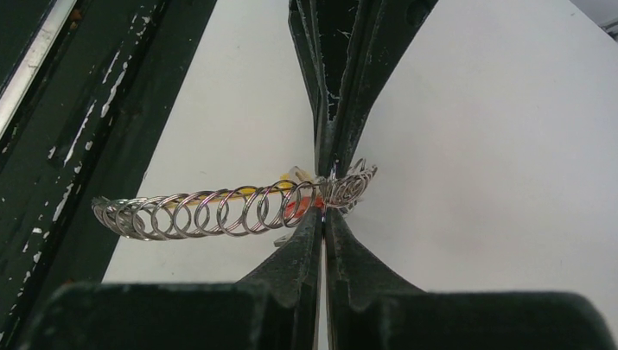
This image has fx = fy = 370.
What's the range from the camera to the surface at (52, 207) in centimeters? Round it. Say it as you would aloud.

twenty-six centimetres

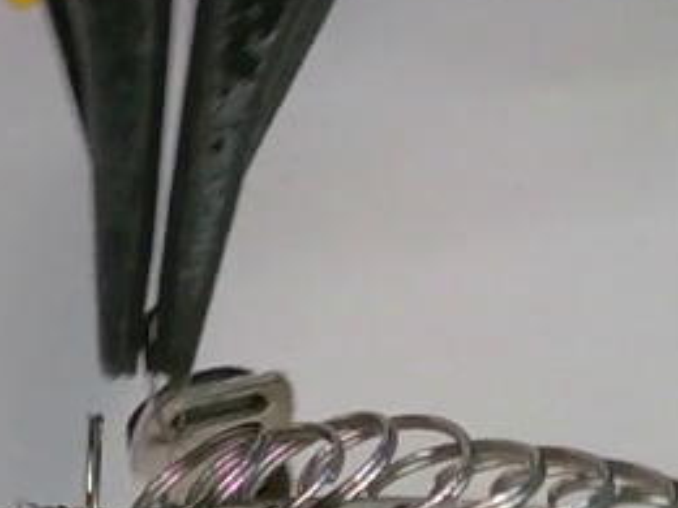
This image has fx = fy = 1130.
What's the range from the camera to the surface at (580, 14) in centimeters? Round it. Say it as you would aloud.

forty-five centimetres

